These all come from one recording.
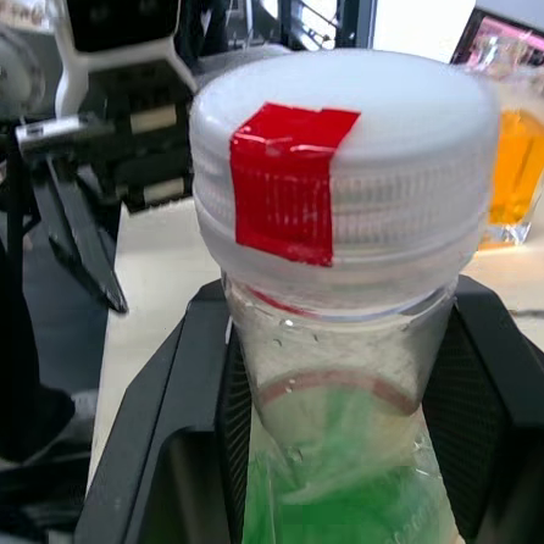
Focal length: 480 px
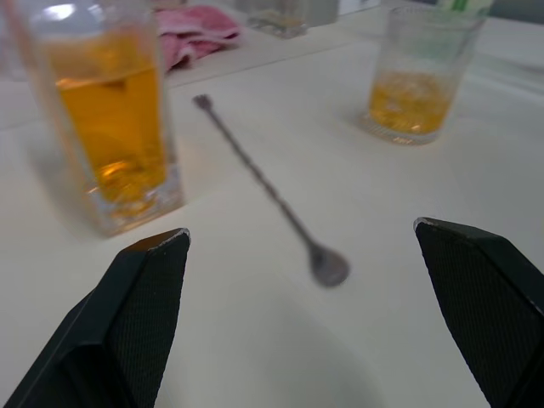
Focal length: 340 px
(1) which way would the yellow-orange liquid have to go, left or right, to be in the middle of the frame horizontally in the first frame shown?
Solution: left
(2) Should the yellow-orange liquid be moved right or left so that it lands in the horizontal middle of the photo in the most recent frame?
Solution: left
